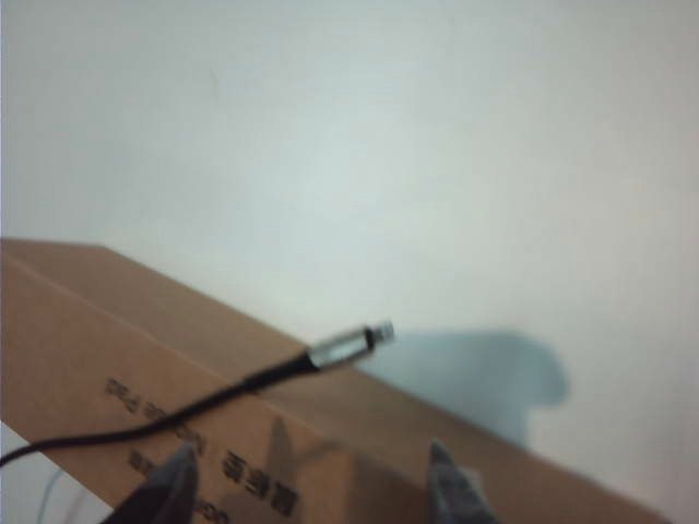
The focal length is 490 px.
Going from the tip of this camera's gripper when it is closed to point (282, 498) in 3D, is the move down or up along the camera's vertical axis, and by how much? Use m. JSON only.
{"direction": "down", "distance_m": 0.035}

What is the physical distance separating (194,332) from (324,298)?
60 millimetres

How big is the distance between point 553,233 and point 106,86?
26.6cm

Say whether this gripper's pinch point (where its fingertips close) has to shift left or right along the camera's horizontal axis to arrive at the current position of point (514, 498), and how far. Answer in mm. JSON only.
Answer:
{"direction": "right", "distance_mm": 56}

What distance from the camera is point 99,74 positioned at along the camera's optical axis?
0.301 m

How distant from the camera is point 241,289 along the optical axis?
0.815 ft

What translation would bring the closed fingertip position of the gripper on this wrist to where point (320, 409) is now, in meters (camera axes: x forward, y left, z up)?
(0.072, 0.004, -0.011)

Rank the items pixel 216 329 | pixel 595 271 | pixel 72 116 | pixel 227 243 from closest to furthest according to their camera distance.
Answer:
pixel 595 271
pixel 216 329
pixel 227 243
pixel 72 116

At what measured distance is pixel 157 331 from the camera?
7.35 inches

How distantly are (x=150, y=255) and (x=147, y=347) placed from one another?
106 millimetres

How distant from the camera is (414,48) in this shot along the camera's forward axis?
0.737ft

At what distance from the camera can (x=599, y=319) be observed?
185mm

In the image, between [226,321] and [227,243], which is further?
[227,243]

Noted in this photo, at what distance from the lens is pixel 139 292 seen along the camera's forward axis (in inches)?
8.85

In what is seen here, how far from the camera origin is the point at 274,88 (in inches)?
9.90

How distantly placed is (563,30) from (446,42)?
0.048 m

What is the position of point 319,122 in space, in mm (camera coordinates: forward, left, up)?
(240, 19, 68)

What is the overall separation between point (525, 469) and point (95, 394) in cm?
16.0

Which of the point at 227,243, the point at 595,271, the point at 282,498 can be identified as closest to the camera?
the point at 282,498

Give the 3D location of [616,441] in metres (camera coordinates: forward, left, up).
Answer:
(0.180, -0.093, -0.064)

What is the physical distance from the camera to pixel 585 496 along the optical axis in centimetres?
17.0

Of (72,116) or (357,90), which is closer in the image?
(357,90)

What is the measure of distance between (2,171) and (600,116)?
1.166 feet

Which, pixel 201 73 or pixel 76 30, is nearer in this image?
pixel 201 73

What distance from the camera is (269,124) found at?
0.823 ft

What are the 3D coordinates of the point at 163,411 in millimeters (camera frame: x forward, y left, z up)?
(175, 69, -52)

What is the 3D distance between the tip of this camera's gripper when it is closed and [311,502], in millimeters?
66
